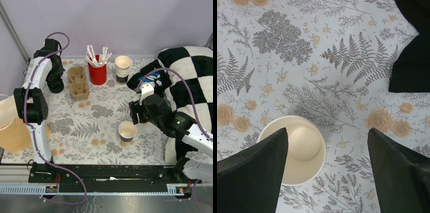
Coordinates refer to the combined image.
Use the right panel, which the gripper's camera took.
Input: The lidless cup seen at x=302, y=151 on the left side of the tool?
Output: yes
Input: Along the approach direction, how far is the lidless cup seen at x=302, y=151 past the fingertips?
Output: 82 mm more.
